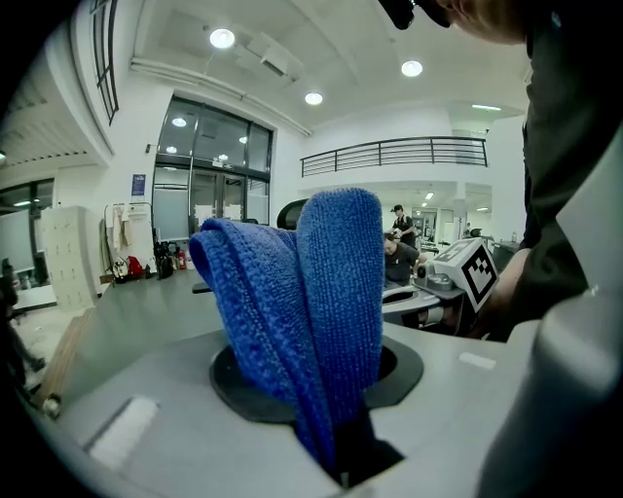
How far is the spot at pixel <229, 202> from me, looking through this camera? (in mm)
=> Around 3779 mm.
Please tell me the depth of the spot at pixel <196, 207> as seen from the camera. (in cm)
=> Around 306.9 cm.
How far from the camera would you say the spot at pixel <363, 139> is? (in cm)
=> Around 385.1 cm.
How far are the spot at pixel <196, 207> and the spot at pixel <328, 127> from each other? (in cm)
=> Around 496.7 cm.
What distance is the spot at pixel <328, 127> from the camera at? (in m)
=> Around 4.421 m.
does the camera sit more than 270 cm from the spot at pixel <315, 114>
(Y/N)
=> Y.
